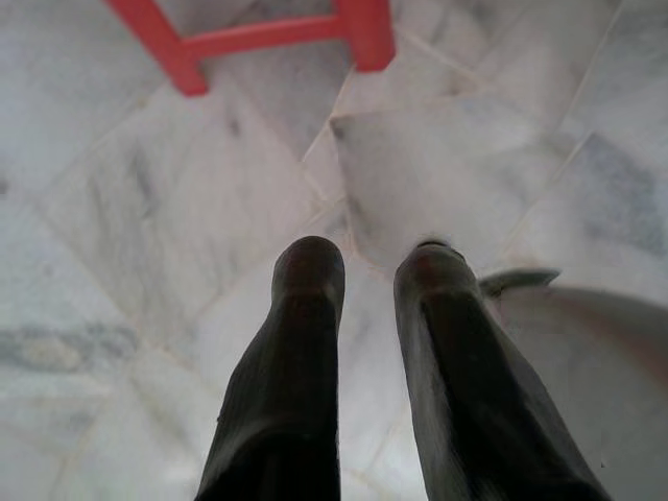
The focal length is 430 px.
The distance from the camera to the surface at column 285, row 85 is 25.4 in.
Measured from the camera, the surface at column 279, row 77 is 25.4 in away.
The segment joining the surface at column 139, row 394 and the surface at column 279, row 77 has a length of 21.6 in.
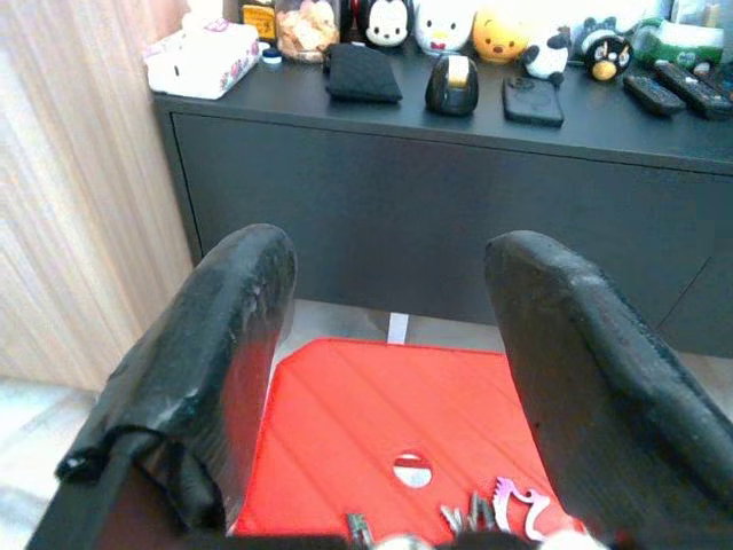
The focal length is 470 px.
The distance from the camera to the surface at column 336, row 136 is 24.3 in.
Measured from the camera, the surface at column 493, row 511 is 14.0 in away.
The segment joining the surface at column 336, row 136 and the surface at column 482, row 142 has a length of 7.5 in.
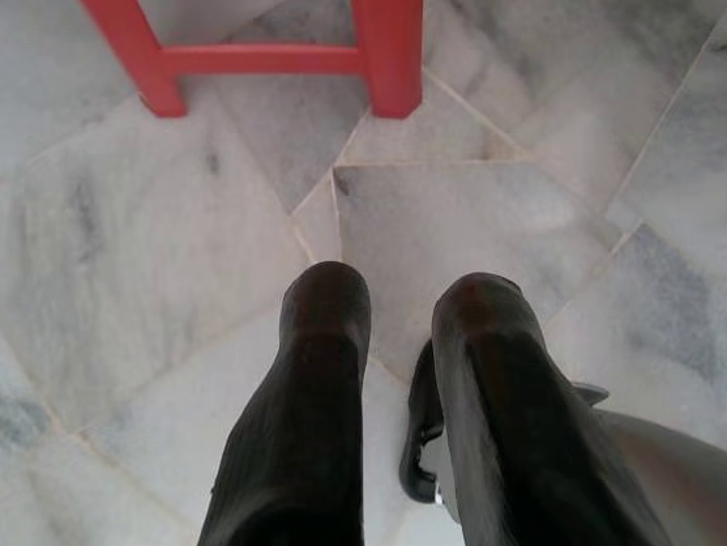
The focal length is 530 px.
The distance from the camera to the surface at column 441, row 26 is 26.3 in.
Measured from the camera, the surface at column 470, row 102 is 26.0 in away.
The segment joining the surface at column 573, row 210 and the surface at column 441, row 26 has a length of 11.1 in.
